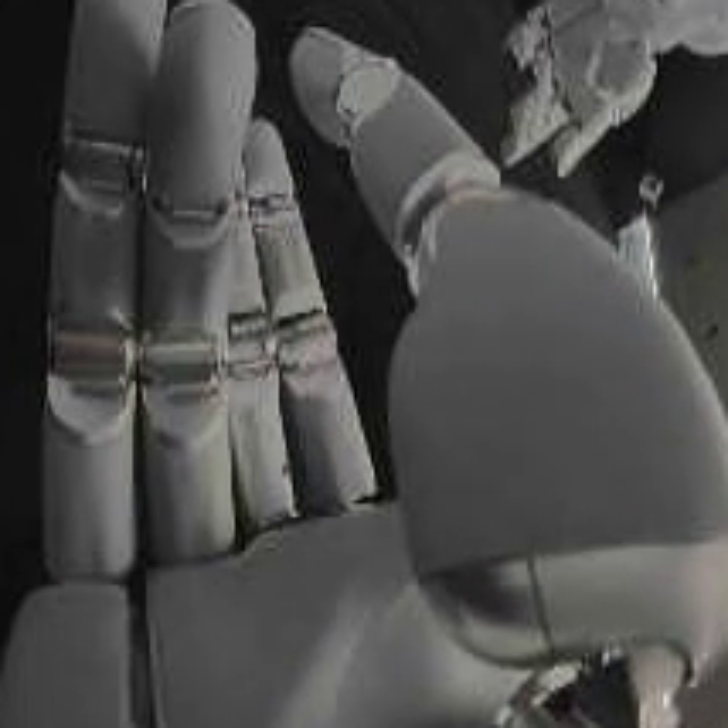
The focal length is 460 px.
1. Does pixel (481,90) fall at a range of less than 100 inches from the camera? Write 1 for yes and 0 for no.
1
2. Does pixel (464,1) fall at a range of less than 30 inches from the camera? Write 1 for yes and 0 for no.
0
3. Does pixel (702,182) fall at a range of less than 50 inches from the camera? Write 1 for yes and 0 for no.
0
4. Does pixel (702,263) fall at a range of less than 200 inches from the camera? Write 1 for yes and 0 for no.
1
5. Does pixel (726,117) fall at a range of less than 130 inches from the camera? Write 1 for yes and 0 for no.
1
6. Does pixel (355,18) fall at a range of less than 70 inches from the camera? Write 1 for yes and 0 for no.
1
